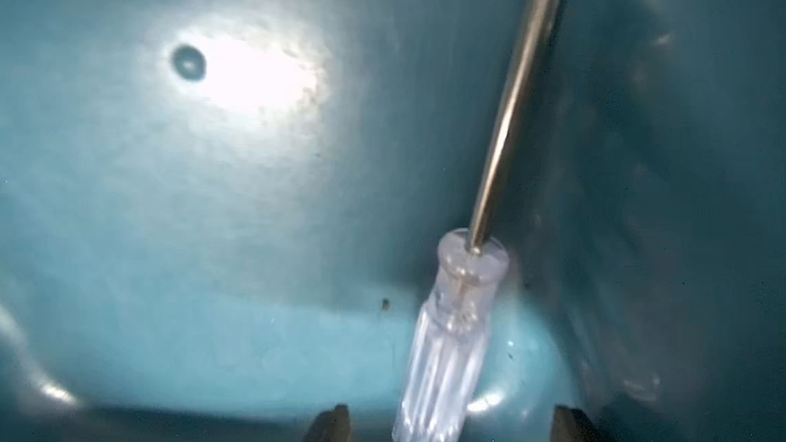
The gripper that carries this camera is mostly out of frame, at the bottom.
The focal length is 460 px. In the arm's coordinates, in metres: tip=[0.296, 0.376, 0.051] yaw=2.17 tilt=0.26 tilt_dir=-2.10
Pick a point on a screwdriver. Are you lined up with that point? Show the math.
Screwdriver: pixel (449, 358)
Spot straight below the gripper: (464, 384)
Error right in the image ≈ -0.004 m
Error up in the image ≈ 0.006 m
Image right, in the arm's axes = (cos(yaw), sin(yaw)) = (cos(2.17), sin(2.17)) = (-0.564, 0.826)
Image up, in the arm's axes = (-sin(yaw), cos(yaw)) = (-0.826, -0.564)
Move = error right * image right + error up * image up = -0.004 * (-0.564, 0.826) + 0.006 * (-0.826, -0.564) = (-0.003, -0.007) m
Goal = tip + move = (0.296, 0.376) + (-0.003, -0.007) = (0.293, 0.369) m
Length of the move = sqrt((-0.003)^2 + (-0.007)^2) = 0.008 m
Lined up (within 0.02 m)? 0.008 < 0.02, so yes
